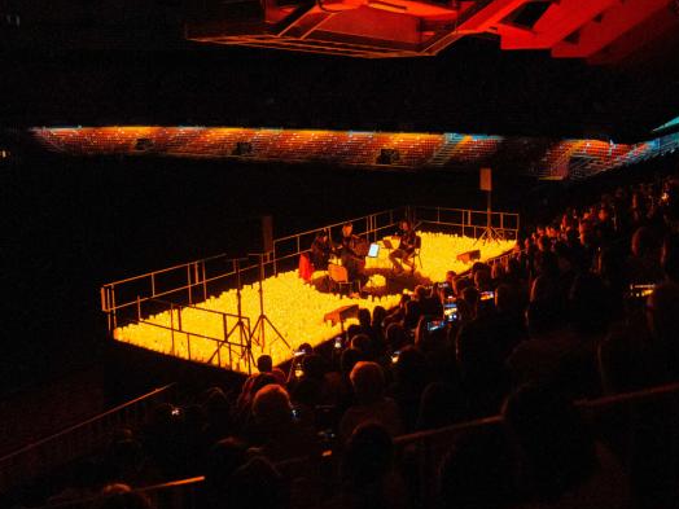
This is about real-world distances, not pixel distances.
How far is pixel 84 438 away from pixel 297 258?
9412 mm

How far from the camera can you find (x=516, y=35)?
1147 cm

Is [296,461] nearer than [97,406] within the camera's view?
Yes

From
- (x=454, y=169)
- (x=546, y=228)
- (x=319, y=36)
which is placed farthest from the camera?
(x=454, y=169)

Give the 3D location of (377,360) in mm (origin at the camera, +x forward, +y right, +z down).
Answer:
(5953, 300, 833)

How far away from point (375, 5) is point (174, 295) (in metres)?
11.0

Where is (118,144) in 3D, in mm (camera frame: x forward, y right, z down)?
(31693, -9077, -4527)

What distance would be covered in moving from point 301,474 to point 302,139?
25.9m

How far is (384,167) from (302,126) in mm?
6501

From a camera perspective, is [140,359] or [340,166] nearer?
[140,359]

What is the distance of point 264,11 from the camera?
595 cm

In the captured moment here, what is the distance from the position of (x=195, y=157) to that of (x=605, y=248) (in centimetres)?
2477

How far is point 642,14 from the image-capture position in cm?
1177

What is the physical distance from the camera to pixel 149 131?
32129 millimetres

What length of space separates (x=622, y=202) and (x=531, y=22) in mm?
2851

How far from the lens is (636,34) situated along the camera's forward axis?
15221 millimetres

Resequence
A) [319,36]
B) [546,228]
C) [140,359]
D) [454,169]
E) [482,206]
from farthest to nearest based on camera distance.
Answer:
[454,169], [482,206], [546,228], [140,359], [319,36]

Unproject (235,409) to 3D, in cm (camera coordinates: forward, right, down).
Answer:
(529, -72, 108)

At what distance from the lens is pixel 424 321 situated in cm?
608

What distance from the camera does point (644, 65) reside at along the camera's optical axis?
19.9 meters

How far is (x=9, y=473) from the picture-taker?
894 cm

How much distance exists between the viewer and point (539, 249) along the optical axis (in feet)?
26.9

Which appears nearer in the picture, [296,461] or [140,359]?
[296,461]
